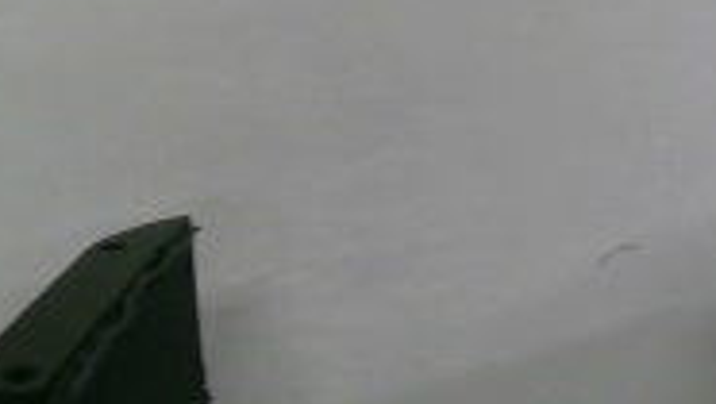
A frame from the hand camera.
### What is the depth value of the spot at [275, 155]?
12.1 cm

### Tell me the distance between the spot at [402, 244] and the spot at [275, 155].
2.3 cm

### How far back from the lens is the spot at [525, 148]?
11.9 cm

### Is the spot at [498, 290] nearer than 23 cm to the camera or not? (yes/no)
Yes

